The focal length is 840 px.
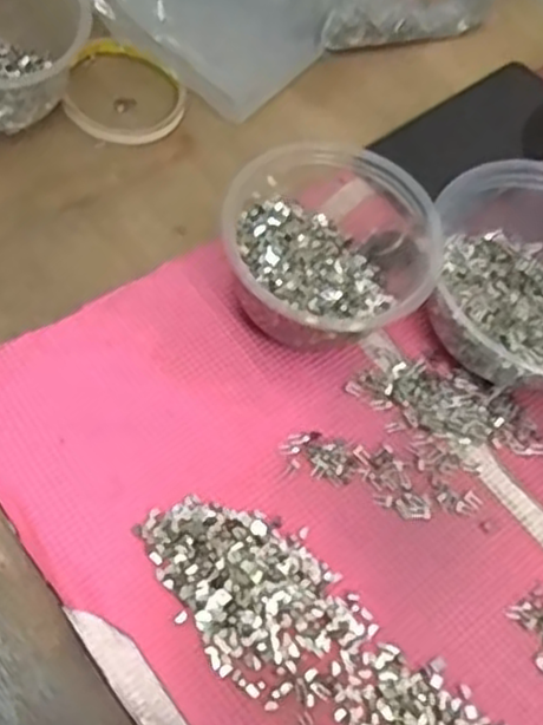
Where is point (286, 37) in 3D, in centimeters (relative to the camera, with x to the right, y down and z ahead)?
(0.7, -22.5, 60.9)

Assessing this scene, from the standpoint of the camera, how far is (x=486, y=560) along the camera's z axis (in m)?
0.444

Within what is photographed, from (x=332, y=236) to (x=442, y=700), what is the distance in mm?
253

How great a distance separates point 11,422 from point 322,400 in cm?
16.9

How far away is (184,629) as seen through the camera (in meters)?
0.388

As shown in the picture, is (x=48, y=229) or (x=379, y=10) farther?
(x=379, y=10)

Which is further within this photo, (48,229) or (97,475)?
(48,229)

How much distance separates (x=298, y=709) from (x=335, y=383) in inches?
6.91

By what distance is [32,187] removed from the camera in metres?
0.498

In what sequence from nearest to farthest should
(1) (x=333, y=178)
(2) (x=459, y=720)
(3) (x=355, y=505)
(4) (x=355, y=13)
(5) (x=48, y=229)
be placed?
(2) (x=459, y=720), (3) (x=355, y=505), (5) (x=48, y=229), (1) (x=333, y=178), (4) (x=355, y=13)

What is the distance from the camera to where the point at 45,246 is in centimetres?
48.1

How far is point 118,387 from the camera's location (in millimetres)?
444

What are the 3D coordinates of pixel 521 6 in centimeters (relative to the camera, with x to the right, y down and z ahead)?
(18.0, -26.2, 68.1)

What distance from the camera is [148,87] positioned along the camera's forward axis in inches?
22.36

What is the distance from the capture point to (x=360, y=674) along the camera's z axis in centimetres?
39.8

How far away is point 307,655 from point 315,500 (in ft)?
0.264

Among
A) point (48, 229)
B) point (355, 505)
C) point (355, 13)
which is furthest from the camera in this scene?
point (355, 13)

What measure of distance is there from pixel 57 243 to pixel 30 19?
0.164 metres

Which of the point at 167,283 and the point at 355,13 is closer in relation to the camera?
the point at 167,283

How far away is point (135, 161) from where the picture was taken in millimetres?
534

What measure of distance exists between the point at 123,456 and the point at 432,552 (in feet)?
0.542

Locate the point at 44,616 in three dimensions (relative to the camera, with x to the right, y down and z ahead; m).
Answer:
(-0.110, 0.123, 0.388)

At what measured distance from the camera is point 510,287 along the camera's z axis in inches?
20.53
